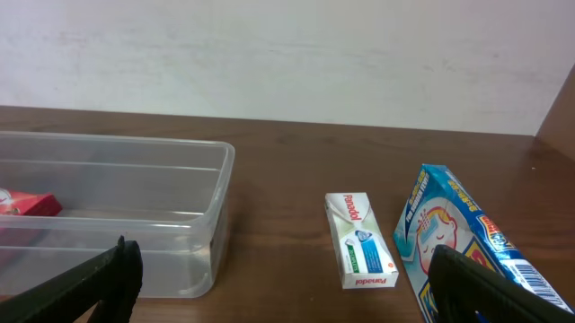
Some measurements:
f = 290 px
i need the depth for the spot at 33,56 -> 55.6 centimetres
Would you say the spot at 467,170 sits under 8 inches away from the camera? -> no
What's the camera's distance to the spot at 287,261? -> 30.4 centimetres
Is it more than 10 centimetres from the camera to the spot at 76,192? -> yes
